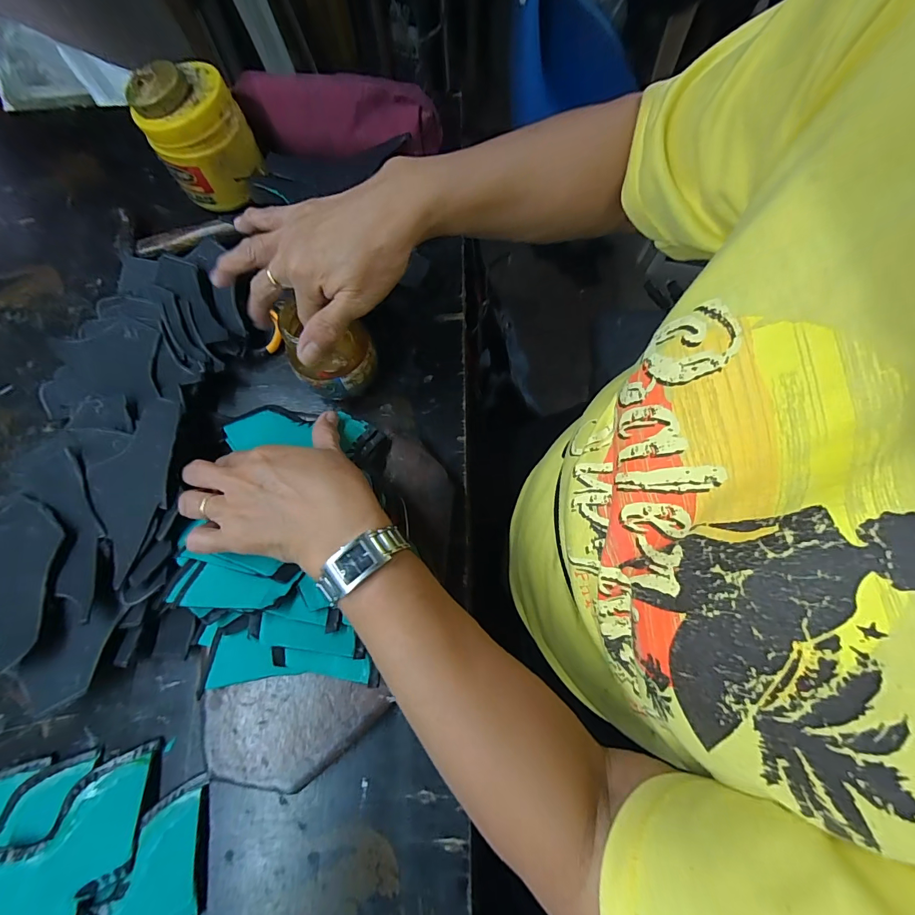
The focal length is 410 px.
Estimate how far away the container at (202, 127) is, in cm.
42.2
